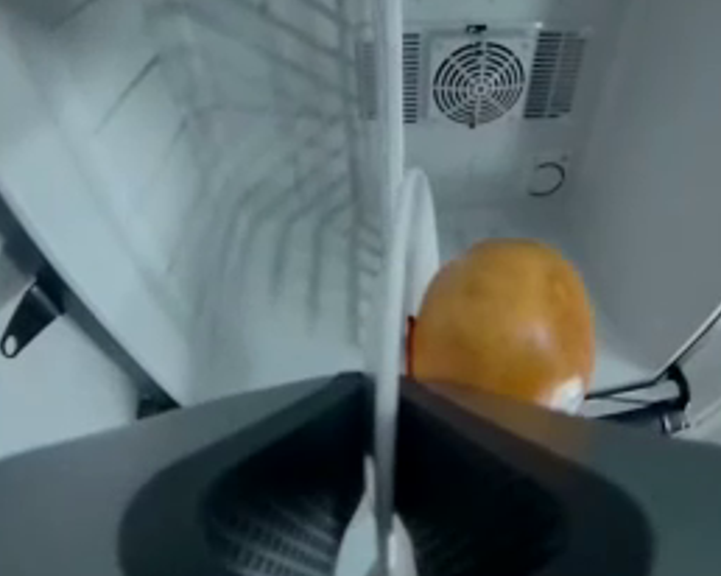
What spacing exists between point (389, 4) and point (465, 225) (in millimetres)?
340

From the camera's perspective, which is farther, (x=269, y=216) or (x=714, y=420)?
(x=714, y=420)

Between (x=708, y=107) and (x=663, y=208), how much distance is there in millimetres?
92

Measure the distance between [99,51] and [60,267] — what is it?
122 mm

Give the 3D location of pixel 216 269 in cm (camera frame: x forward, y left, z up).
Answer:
(40.6, 14.0, 1.4)

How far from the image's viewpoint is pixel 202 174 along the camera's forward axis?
36.3 cm

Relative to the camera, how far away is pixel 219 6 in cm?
26.3

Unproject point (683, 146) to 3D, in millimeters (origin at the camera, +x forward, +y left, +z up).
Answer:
(249, -238, 91)

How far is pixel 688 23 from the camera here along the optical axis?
205 mm

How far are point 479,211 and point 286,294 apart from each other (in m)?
0.22

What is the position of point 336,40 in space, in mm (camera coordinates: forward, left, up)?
(290, 20, 191)

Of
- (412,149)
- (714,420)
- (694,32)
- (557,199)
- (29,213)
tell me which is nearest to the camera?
(29,213)

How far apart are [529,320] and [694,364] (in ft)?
0.98

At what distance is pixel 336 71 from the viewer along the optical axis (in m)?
0.31

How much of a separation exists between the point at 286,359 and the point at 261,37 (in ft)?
0.90

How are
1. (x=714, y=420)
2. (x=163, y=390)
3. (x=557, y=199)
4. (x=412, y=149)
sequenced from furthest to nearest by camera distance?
(x=714, y=420), (x=557, y=199), (x=412, y=149), (x=163, y=390)

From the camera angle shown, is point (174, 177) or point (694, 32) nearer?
point (694, 32)

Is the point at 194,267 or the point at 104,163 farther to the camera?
the point at 194,267

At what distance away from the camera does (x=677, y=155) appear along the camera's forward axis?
10.14 inches

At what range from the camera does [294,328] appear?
0.40m

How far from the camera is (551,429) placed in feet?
0.27

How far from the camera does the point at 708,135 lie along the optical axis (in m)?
0.22

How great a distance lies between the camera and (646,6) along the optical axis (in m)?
0.24
